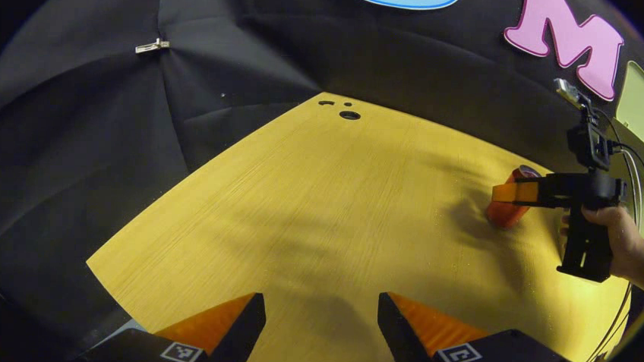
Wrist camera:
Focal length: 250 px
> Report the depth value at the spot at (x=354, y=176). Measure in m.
0.409 m.
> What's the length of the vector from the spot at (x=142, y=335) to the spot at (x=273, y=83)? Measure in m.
0.715 m.
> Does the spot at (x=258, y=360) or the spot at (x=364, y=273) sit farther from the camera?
The spot at (x=364, y=273).
